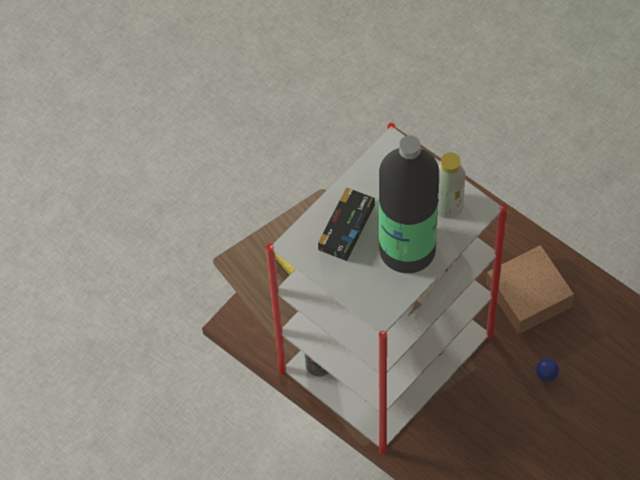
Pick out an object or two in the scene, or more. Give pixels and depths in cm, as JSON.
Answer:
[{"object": "ball", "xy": [547, 370], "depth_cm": 351.1}]

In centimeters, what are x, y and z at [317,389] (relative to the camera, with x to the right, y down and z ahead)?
(-0.4, 25.9, 354.0)

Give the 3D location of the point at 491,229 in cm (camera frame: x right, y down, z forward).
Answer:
(30.9, -1.9, 368.8)

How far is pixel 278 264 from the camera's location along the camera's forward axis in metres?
3.665

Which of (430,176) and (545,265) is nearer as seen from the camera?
(430,176)

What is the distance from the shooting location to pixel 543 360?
3524 millimetres

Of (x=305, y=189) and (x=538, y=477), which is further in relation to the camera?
(x=305, y=189)

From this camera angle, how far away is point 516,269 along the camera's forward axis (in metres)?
3.591

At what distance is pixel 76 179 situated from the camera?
4.474 m

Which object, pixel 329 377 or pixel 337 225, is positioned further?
pixel 329 377

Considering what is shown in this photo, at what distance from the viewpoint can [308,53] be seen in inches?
181.66

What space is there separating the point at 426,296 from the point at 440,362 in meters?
0.314

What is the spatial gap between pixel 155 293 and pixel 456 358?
0.976 m

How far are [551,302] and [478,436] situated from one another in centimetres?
27.0

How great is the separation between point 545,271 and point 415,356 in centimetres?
33.2

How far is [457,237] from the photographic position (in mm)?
3164

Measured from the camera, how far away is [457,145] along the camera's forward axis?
448.9 cm

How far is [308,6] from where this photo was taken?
4.675 m
